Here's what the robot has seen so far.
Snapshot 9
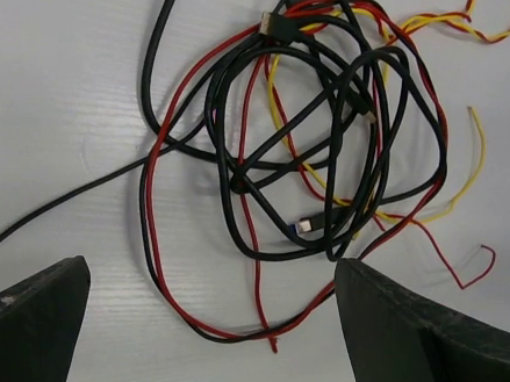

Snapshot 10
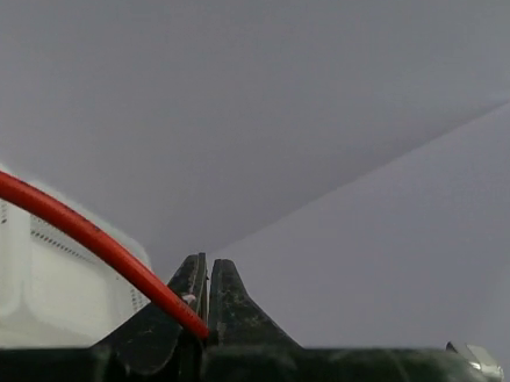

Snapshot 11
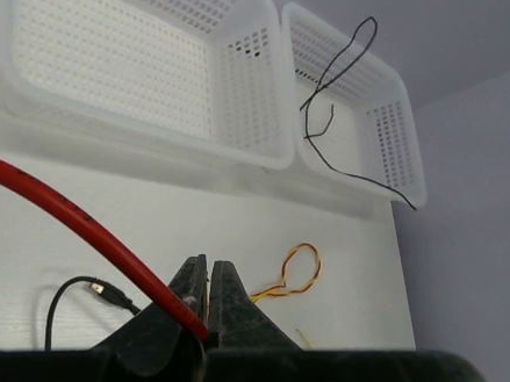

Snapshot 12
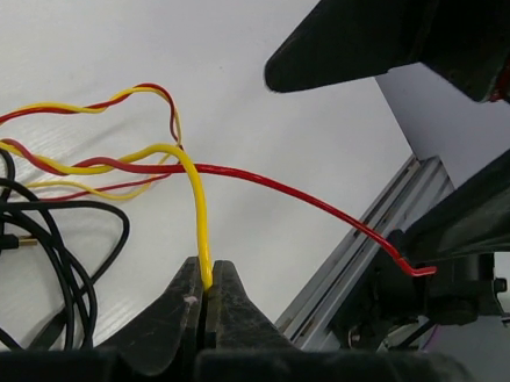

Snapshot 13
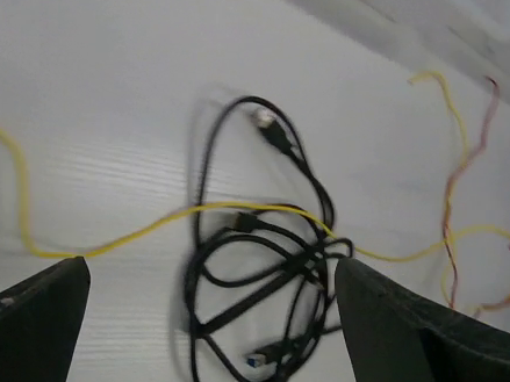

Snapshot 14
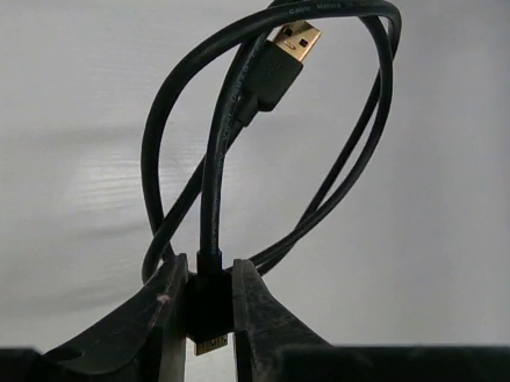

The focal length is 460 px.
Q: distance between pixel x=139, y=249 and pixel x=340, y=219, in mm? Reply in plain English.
Between pixel x=139, y=249 and pixel x=340, y=219, the distance is 182 mm.
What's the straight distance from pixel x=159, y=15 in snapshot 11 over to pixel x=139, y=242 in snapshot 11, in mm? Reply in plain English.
From pixel x=159, y=15 in snapshot 11 to pixel x=139, y=242 in snapshot 11 it is 307 mm.
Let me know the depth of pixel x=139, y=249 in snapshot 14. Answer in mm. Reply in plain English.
The estimated depth of pixel x=139, y=249 in snapshot 14 from the camera is 305 mm.
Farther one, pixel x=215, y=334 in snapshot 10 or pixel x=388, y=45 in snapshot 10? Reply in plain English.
Between pixel x=215, y=334 in snapshot 10 and pixel x=388, y=45 in snapshot 10, the object deeper in the scene is pixel x=388, y=45 in snapshot 10.
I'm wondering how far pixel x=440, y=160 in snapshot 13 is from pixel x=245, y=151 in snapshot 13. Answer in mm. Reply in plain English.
Pixel x=245, y=151 in snapshot 13 and pixel x=440, y=160 in snapshot 13 sit about 309 mm from each other.
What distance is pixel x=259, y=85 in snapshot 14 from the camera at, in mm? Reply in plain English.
Looking through the camera, pixel x=259, y=85 in snapshot 14 is about 142 mm away.
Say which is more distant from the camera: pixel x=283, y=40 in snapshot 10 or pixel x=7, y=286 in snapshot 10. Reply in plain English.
Of pixel x=283, y=40 in snapshot 10 and pixel x=7, y=286 in snapshot 10, the one farther from the camera is pixel x=283, y=40 in snapshot 10.
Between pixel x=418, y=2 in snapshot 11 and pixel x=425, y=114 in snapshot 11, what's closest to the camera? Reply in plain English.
Of pixel x=418, y=2 in snapshot 11 and pixel x=425, y=114 in snapshot 11, nearest the camera position is pixel x=418, y=2 in snapshot 11.
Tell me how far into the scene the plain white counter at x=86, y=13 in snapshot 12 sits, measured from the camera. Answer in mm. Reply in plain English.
The distance between the camera and the plain white counter at x=86, y=13 in snapshot 12 comes out to 387 mm.
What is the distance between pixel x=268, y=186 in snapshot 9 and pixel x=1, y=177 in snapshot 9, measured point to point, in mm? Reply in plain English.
Taking depth into account, pixel x=268, y=186 in snapshot 9 and pixel x=1, y=177 in snapshot 9 are 161 mm apart.
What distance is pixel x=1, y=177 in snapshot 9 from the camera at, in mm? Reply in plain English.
The distance between the lens and pixel x=1, y=177 in snapshot 9 is 217 mm.
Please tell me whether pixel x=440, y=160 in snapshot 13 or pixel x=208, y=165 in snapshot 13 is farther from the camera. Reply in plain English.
Between pixel x=208, y=165 in snapshot 13 and pixel x=440, y=160 in snapshot 13, the one that lies farther from the camera is pixel x=440, y=160 in snapshot 13.
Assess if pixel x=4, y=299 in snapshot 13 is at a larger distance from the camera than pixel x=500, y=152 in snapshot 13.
nope
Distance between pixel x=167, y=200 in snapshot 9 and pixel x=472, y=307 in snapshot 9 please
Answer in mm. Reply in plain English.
The actual distance between pixel x=167, y=200 in snapshot 9 and pixel x=472, y=307 in snapshot 9 is close to 349 mm.
